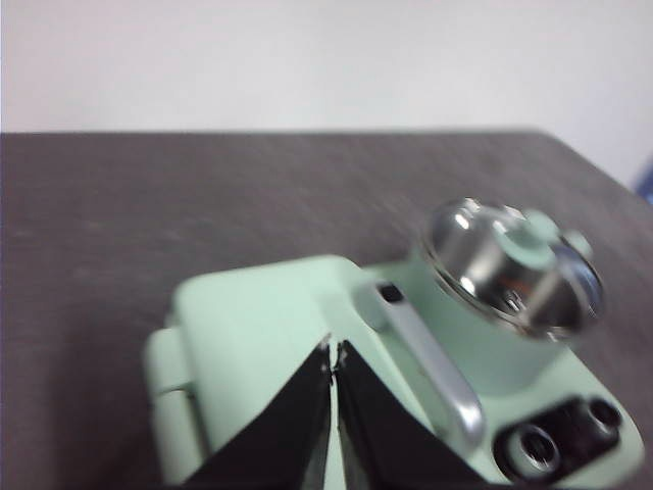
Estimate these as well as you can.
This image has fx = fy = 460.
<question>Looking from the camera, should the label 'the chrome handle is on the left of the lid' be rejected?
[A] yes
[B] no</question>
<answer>B</answer>
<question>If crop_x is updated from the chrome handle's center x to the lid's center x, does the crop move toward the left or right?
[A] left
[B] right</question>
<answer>B</answer>
